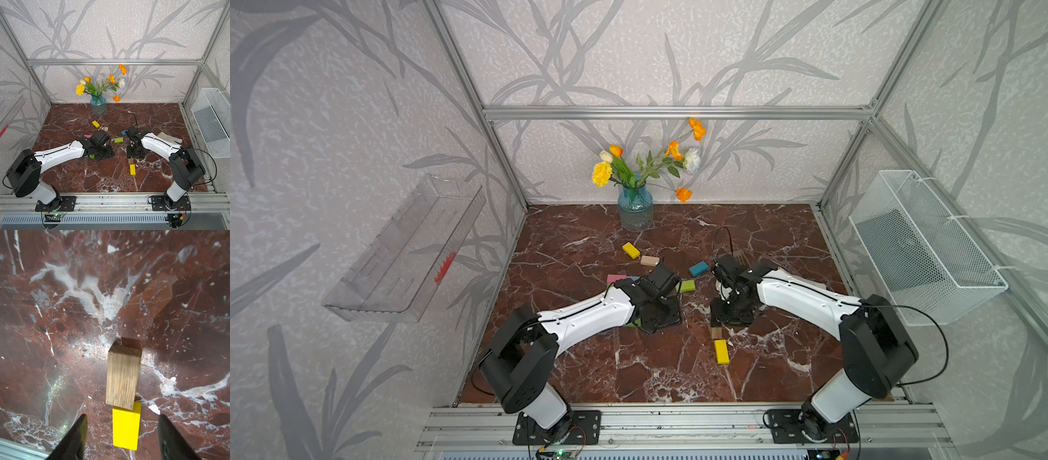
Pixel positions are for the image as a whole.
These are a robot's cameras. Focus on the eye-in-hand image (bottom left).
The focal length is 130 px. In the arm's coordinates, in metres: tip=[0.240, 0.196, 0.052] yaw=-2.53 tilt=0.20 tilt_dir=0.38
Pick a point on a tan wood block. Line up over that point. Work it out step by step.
Tan wood block: at (123, 377)
Spot straight below the gripper: (129, 387)
Error right in the image ≈ -0.006 m
Error up in the image ≈ 0.011 m
Image right, in the arm's axes = (cos(yaw), sin(yaw)) = (cos(-2.53), sin(-2.53)) = (-0.819, -0.574)
Image up, in the arm's axes = (-sin(yaw), cos(yaw)) = (0.574, -0.819)
Move = error right * image right + error up * image up = -0.006 * (-0.819, -0.574) + 0.011 * (0.574, -0.819) = (0.011, -0.006) m
Goal = tip + move = (0.240, 0.196) + (0.011, -0.006) = (0.251, 0.190) m
Distance to move = sqrt(0.011^2 + (-0.006)^2) = 0.013 m
Lined up to begin with (within 0.02 m)? 0.013 < 0.02, so yes
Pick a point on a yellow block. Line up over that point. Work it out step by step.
Yellow block: at (126, 427)
Spot straight below the gripper: (129, 387)
Error right in the image ≈ -0.002 m
Error up in the image ≈ -0.053 m
Image right, in the arm's axes = (cos(yaw), sin(yaw)) = (cos(-2.53), sin(-2.53)) = (-0.819, -0.574)
Image up, in the arm's axes = (-sin(yaw), cos(yaw)) = (0.574, -0.819)
Move = error right * image right + error up * image up = -0.002 * (-0.819, -0.574) + (-0.053) * (0.574, -0.819) = (-0.029, 0.045) m
Goal = tip + move = (0.240, 0.196) + (-0.029, 0.045) = (0.211, 0.241) m
Distance to move = sqrt((-0.029)^2 + 0.045^2) = 0.054 m
Lined up to begin with (within 0.02 m)? 0.054 >= 0.02, so no
